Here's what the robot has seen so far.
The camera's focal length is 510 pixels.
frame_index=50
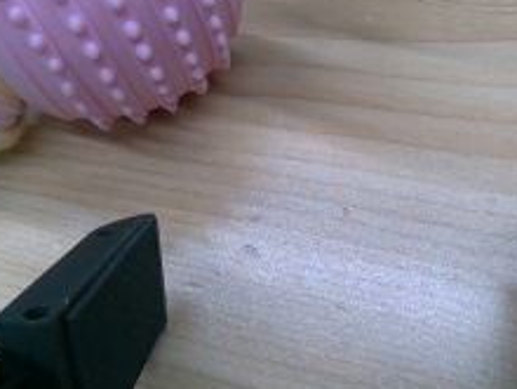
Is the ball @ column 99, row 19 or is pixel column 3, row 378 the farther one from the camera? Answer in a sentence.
That's the ball @ column 99, row 19.

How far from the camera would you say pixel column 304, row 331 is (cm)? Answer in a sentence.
The depth is 9.9 centimeters.

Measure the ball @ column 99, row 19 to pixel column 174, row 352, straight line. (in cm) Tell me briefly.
approx 6.1 centimeters

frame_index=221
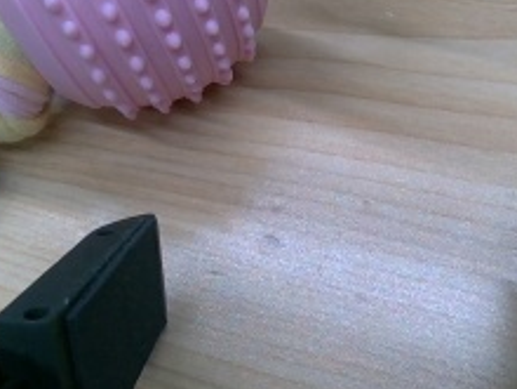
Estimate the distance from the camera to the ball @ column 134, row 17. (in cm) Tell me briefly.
Somewhere near 9.4 centimeters.

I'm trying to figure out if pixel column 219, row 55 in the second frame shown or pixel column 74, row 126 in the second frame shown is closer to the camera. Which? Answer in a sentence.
It's pixel column 219, row 55 in the second frame shown.

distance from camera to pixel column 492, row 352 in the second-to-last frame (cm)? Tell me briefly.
9.2 centimeters, roughly.

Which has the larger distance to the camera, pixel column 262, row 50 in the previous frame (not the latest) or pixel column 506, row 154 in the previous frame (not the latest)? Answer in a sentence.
Pixel column 262, row 50 in the previous frame (not the latest) is the more distant one.

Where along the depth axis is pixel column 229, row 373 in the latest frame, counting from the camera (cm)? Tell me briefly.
Around 9.6 centimeters.

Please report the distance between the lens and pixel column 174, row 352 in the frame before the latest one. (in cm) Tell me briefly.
Roughly 9.9 centimeters.

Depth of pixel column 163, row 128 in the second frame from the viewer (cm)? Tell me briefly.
Roughly 12.8 centimeters from the viewpoint.

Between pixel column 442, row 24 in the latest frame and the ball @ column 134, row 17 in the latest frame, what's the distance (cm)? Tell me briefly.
Looks like 8.6 centimeters.

